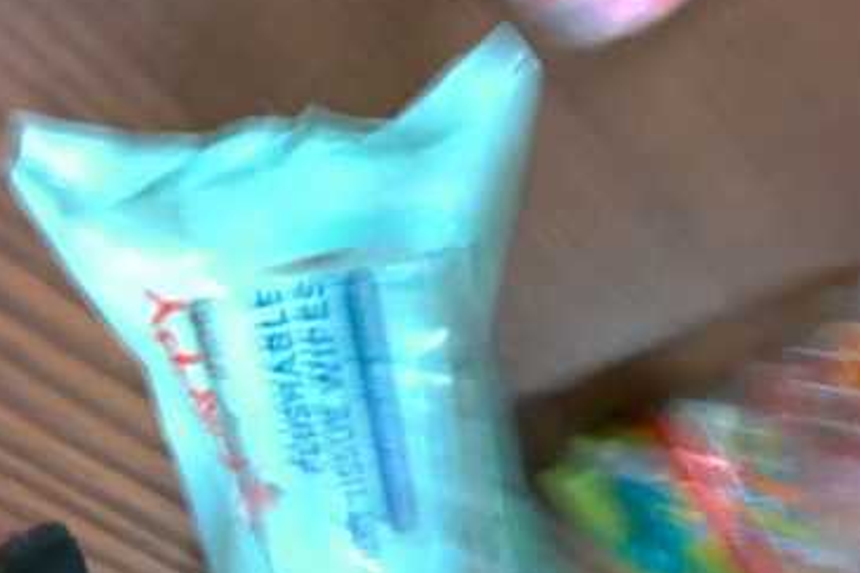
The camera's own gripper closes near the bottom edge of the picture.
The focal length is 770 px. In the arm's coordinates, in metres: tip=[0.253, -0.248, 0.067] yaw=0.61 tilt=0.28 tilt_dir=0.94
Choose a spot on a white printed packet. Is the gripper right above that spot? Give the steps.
White printed packet: pixel (279, 246)
Going straight down, the gripper lands at: (415, 406)
Offset right in the image ≈ -0.020 m
Offset up in the image ≈ 0.029 m
Image right, in the arm's axes = (cos(yaw), sin(yaw)) = (cos(0.61), sin(0.61)) = (0.820, 0.573)
Image up, in the arm's axes = (-sin(yaw), cos(yaw)) = (-0.573, 0.820)
Move = offset right × image right + offset up × image up = -0.020 × (0.820, 0.573) + 0.029 × (-0.573, 0.820) = (-0.033, 0.012) m
Goal = tip + move = (0.253, -0.248) + (-0.033, 0.012) = (0.220, -0.236) m
Distance to move = √((-0.033)² + 0.012²) = 0.035 m
Lined up (within 0.02 m)? 0.035 ≥ 0.02, so no
